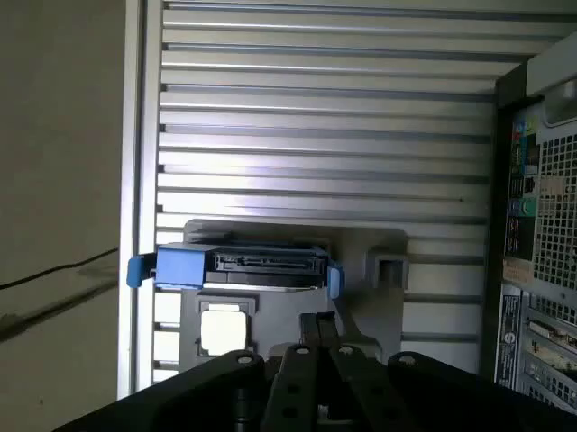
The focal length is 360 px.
The estimated depth of the surface at column 92, row 358 from the camera is 1209 mm.
From the viewpoint of this photo, the surface at column 196, row 235 is 343 mm away.
From the camera's viewpoint, the farther of the surface at column 230, row 79 and the surface at column 398, row 360 is the surface at column 230, row 79.
Between the surface at column 208, row 129 and the surface at column 285, row 273, the nearer to the camera turns out to be the surface at column 285, row 273.
The distance between the camera and the surface at column 336, row 218 comes out to 349 mm.
The straight-line distance between the surface at column 336, row 218 and the surface at column 92, row 358 is 1216 mm.
